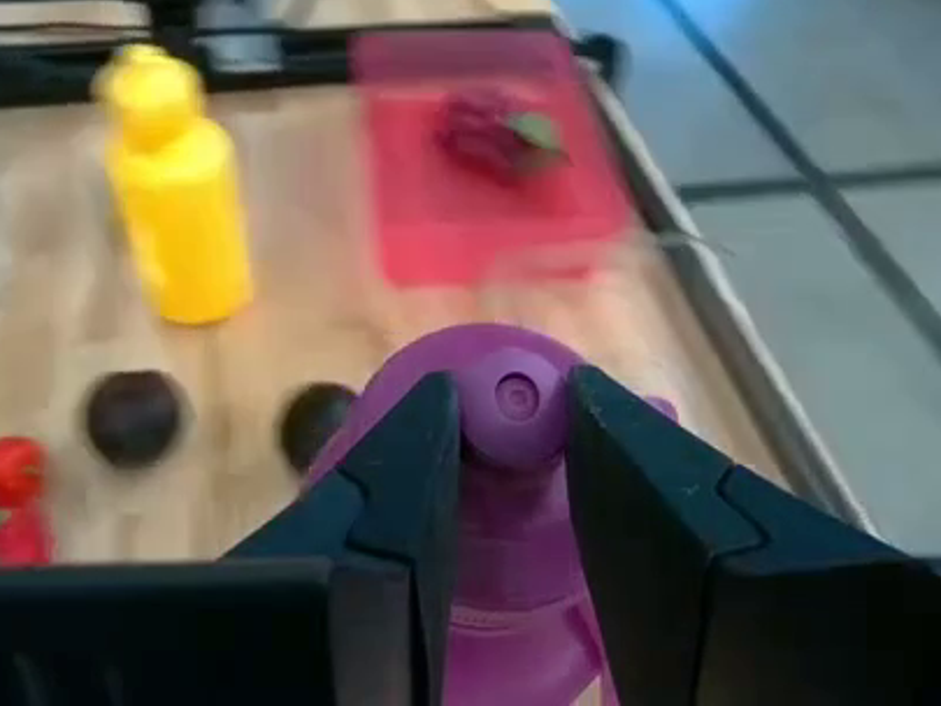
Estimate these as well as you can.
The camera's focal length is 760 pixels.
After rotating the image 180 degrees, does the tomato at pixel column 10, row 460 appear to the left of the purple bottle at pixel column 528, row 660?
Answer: no
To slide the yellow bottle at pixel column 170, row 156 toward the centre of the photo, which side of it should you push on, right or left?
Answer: left
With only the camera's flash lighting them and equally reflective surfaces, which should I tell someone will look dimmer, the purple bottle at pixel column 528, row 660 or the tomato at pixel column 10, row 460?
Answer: the tomato
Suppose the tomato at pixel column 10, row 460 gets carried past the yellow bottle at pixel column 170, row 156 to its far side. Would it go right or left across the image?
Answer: right
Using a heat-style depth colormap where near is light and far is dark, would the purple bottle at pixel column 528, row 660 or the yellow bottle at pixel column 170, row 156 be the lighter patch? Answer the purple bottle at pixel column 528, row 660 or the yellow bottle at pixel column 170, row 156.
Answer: the purple bottle
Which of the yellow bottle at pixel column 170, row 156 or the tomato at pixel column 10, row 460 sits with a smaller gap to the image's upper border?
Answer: the yellow bottle
